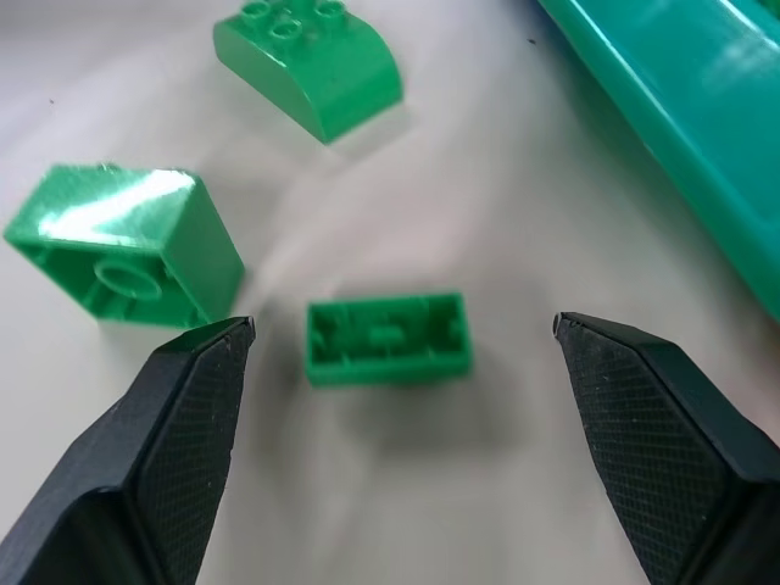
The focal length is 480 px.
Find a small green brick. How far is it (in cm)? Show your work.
Position in the image: (388, 338)
Edges: (306, 346), (469, 335)
Span in the image = √((469 − 306)² + (346 − 335)²) = 163 px
Physical span ≈ 3.3 cm
Distance from the camera = focal length × physical span ÷ span in the image = 480 × 3.3 ÷ 163 = 9.7 cm
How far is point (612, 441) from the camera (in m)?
0.079
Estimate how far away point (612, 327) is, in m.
0.087
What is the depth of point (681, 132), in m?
0.098
